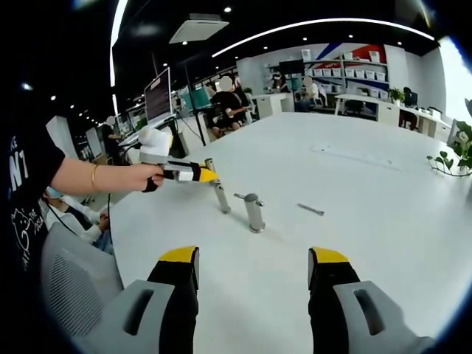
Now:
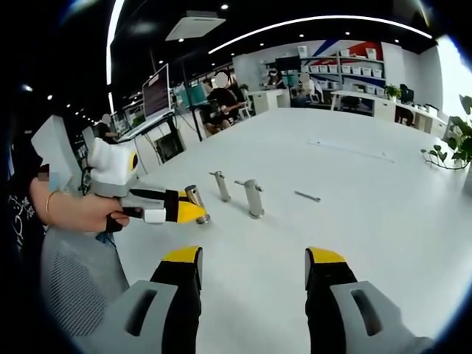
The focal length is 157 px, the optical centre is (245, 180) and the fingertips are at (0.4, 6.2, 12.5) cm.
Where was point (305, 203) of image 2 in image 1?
[308, 216]
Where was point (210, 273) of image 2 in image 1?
[208, 276]
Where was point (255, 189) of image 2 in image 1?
[256, 204]
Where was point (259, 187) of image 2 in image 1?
[259, 202]
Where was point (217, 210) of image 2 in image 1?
[217, 222]
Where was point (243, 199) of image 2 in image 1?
[243, 212]
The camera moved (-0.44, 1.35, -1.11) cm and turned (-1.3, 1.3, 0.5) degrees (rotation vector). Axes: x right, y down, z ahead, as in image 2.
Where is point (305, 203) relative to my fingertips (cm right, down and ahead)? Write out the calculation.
Same point in image 1: (308, 216)
Lens distortion: small
Without the rotation = (308, 216) rotated by (1.3, -1.3, -0.5) degrees = (304, 211)
Disparity in y = 211 − 203 = 8 px, too small to triangulate
Depth ≈ 25.9 cm
Right of the camera ≈ 10.4 cm
Down from the camera ≈ 4.1 cm
From the fingertips = (right, down, depth) − fingertips = (10.4, 4.1, 25.9) − (0.4, 6.2, 12.5) = (10.0, -2.1, 13.4) cm
Between the fingers? no
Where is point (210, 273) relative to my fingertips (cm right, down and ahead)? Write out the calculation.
Same point in image 1: (208, 276)
Lens distortion: too large to triangulate
Depth ≈ 18.2 cm
Right of the camera ≈ -4.8 cm
Down from the camera ≈ 12.8 cm
From the fingertips = (right, down, depth) − fingertips = (-4.8, 12.8, 18.2) − (0.4, 6.2, 12.5) = (-5.2, 6.6, 5.7) cm
Between the fingers? no
